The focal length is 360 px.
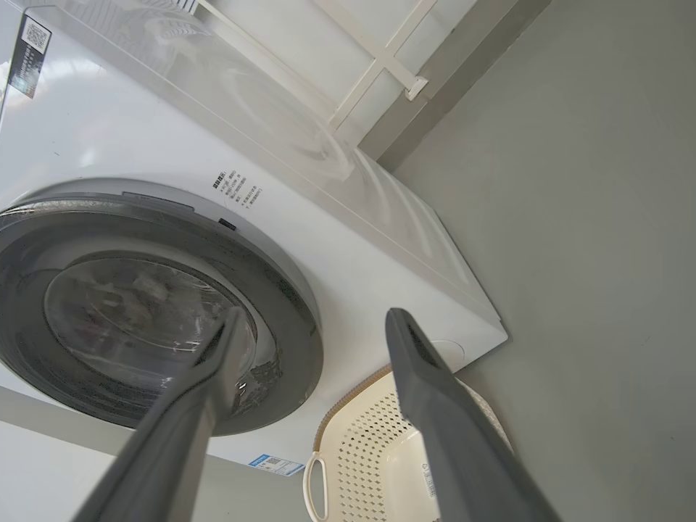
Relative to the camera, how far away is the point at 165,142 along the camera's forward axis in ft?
1.158

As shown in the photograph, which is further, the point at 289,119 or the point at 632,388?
the point at 289,119

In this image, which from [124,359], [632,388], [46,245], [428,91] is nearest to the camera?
[46,245]

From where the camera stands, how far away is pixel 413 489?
0.581 m

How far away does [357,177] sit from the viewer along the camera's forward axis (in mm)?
623

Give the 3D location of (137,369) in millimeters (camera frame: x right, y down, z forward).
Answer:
(-376, 193, 577)

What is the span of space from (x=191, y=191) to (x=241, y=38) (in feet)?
3.497

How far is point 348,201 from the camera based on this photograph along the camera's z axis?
19.50 inches

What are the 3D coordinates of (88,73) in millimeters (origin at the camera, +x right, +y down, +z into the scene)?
(-241, -176, 310)

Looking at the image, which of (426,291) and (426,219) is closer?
(426,291)

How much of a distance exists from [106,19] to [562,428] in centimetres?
74.0

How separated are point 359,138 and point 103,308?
3.773 feet

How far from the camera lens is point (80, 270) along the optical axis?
42.8 centimetres

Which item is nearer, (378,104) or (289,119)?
(289,119)

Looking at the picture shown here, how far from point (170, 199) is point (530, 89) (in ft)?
2.949

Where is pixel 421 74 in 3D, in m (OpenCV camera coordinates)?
(0.253, -0.653, 1.325)

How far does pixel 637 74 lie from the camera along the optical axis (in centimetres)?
68.5

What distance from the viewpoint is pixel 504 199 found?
79.0cm

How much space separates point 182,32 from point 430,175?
73.5cm

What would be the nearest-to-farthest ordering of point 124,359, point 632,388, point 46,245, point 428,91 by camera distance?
point 46,245, point 632,388, point 124,359, point 428,91

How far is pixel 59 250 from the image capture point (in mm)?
375

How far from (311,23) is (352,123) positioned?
353 mm

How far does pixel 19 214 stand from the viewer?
32.0cm
